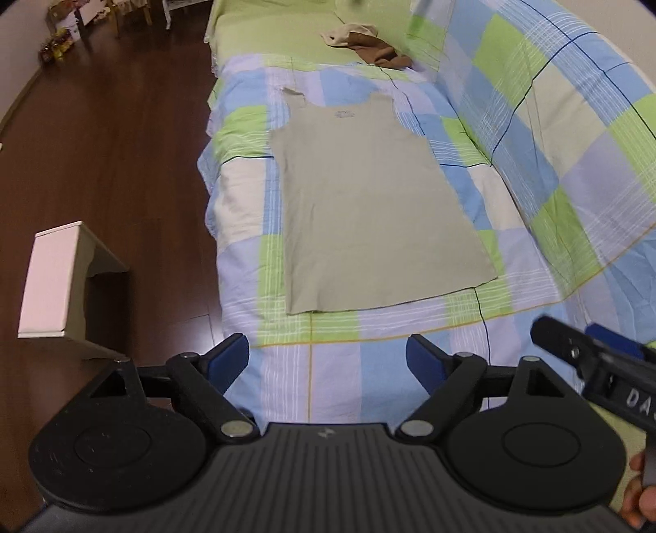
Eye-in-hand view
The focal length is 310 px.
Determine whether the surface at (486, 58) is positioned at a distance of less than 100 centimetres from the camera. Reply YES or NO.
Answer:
YES
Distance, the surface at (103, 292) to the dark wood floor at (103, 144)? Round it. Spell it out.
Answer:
eighty-nine centimetres
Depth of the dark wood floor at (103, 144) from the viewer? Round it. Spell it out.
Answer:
one hundred twenty centimetres
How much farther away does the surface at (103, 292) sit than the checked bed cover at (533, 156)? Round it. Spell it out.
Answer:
forty-five centimetres
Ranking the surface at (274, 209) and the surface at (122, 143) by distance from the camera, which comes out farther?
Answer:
the surface at (122, 143)
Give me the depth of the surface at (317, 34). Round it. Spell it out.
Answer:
ninety-one centimetres
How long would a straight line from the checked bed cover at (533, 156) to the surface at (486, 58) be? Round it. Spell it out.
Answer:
twenty-five centimetres
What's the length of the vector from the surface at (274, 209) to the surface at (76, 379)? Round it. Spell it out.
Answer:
one hundred two centimetres
